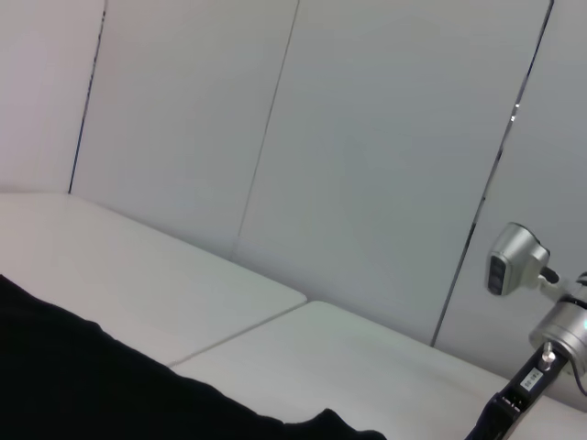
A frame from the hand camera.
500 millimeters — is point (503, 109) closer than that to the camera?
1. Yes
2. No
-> 2
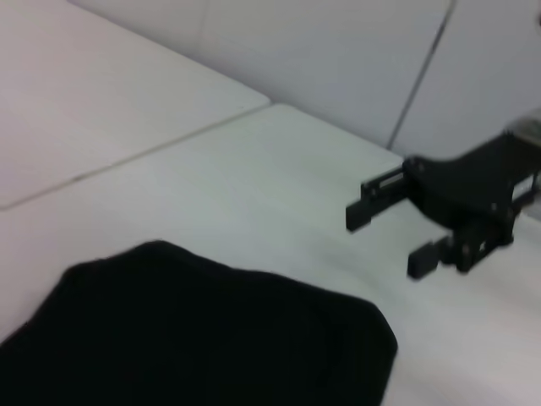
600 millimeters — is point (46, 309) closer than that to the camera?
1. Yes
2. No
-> 1
